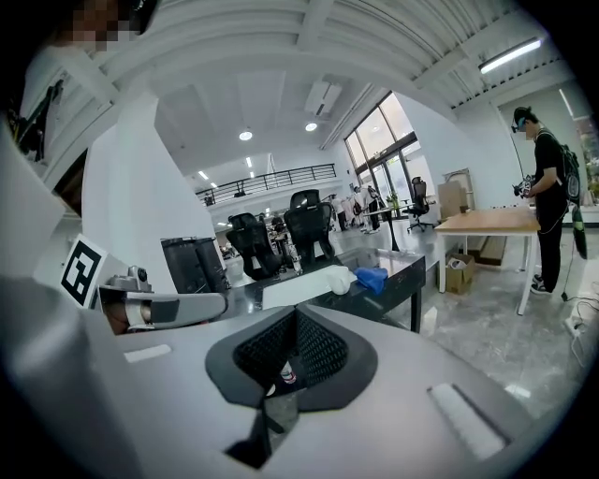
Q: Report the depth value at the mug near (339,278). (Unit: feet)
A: 1.4 ft
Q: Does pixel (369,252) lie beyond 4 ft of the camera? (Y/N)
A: N
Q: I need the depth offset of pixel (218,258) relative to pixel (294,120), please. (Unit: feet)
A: -8.4 ft
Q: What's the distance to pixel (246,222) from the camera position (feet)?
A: 4.8 ft
